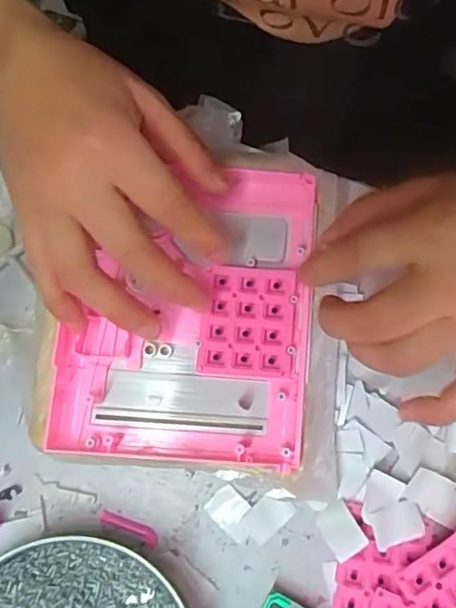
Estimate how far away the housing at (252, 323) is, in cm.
30.7
